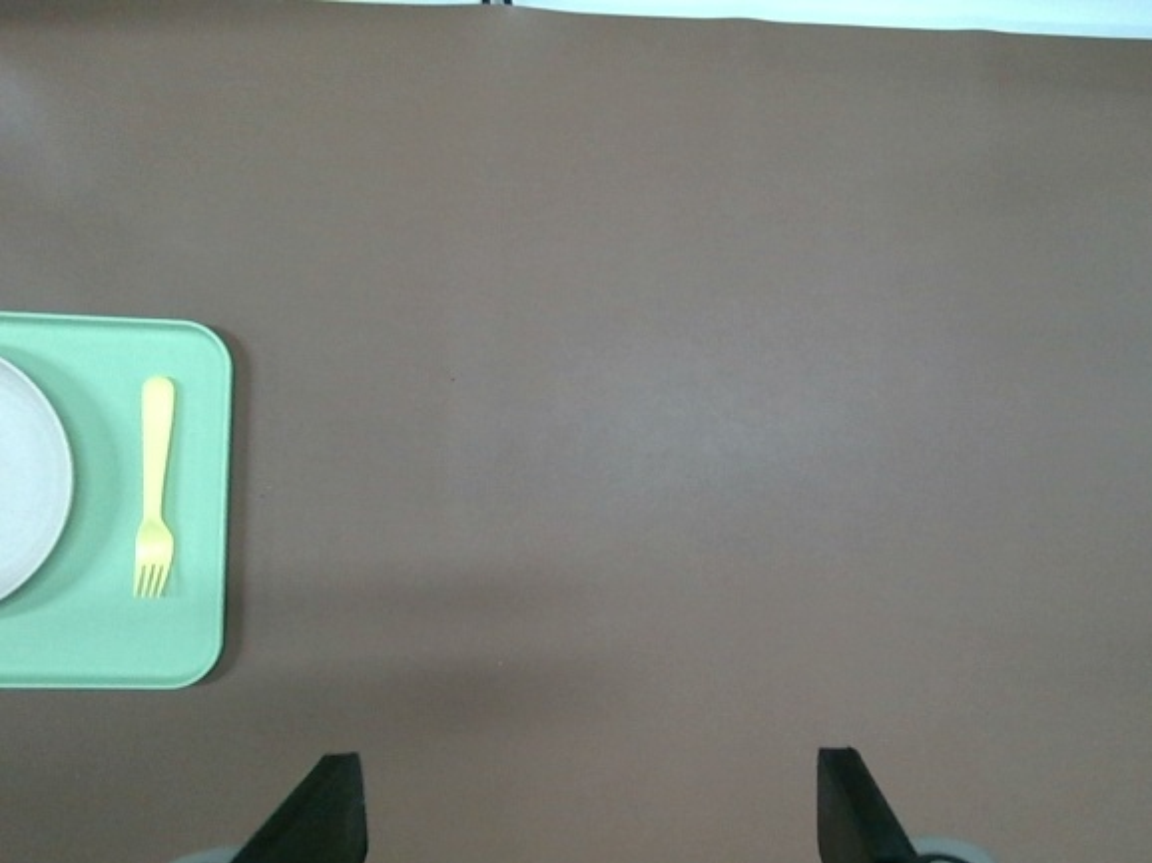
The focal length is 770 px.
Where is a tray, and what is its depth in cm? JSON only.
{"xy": [76, 628], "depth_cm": 55.0}
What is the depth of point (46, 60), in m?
0.557
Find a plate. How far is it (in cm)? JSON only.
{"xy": [36, 483], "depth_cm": 54.8}
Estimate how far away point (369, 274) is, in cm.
57.4
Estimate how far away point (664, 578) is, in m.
0.590
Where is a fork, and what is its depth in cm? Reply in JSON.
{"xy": [152, 563], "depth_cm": 55.5}
